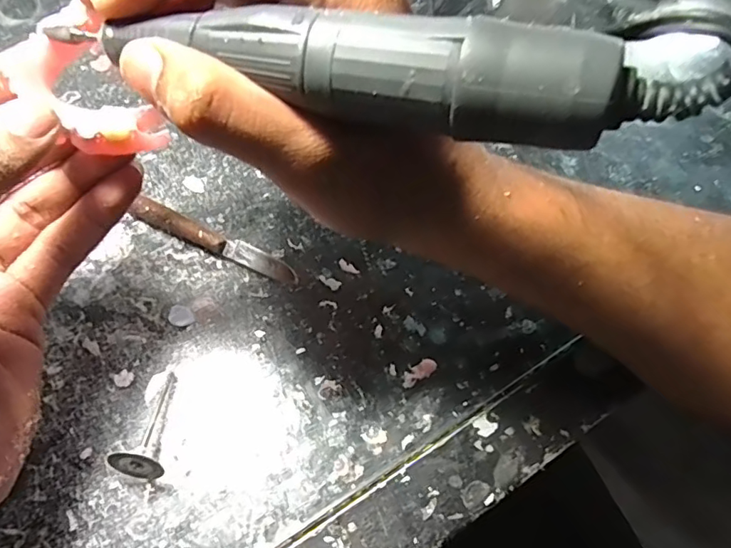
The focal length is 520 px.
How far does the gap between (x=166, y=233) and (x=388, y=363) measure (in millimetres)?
133

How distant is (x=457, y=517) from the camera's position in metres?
0.208

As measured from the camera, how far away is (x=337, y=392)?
9.04 inches

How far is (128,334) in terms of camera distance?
0.235m

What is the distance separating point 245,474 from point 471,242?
12.8cm

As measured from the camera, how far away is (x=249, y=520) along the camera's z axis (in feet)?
0.652

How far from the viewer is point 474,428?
0.229 m

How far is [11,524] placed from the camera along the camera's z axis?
18.8 cm

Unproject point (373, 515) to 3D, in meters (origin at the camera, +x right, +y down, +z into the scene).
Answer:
(0.003, 0.097, 0.205)

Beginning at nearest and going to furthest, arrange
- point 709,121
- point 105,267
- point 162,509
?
point 162,509
point 105,267
point 709,121

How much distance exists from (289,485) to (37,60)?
0.178 metres

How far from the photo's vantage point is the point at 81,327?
0.235 m

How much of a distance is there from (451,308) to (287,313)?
0.080m

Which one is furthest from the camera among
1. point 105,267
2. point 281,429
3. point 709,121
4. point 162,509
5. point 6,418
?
point 709,121

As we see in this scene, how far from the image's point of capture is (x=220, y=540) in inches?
7.61

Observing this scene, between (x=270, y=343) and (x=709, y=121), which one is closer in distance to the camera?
(x=270, y=343)

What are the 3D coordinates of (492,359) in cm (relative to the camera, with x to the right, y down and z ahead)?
(6.0, 4.0, 24.8)

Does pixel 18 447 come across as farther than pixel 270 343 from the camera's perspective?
No

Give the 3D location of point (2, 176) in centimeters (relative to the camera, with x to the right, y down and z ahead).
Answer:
(-10.2, -2.8, 14.4)

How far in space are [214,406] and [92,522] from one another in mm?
62

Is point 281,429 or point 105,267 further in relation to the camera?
point 105,267

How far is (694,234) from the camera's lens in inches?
8.03

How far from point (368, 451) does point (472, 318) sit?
8.3 cm
